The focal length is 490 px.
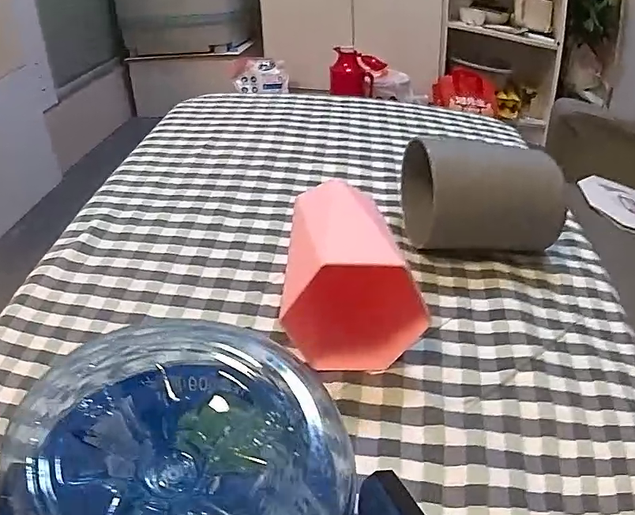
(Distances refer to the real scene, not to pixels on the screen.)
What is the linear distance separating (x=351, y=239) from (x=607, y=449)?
6.33 inches

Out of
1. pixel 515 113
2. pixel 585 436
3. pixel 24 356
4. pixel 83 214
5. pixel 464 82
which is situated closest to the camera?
pixel 585 436

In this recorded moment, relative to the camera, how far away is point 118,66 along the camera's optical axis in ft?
5.883

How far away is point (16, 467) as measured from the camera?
85 mm

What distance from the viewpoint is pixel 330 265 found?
0.643 feet

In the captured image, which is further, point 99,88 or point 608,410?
point 99,88

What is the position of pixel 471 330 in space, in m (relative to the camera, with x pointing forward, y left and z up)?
(0.256, -0.085, -0.036)

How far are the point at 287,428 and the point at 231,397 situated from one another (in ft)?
0.051

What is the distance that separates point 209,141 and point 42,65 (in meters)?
1.263

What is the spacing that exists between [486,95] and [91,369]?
1.802 metres

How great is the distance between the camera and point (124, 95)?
1.879 meters

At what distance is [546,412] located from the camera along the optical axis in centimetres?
21.1

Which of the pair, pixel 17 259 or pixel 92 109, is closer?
pixel 17 259

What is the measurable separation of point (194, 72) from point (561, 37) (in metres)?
1.484

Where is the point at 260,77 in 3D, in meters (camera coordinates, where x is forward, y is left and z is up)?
(1.732, 0.183, 0.676)

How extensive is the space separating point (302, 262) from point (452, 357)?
0.301 feet

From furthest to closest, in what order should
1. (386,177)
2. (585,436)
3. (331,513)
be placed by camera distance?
(386,177) > (585,436) > (331,513)

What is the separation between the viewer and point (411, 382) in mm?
224

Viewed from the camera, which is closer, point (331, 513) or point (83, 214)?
point (331, 513)

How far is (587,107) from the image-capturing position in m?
0.889

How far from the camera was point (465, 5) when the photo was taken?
1.744 metres

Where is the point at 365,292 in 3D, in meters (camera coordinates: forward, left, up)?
(0.205, -0.020, -0.014)

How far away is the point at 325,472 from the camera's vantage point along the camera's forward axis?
0.326ft
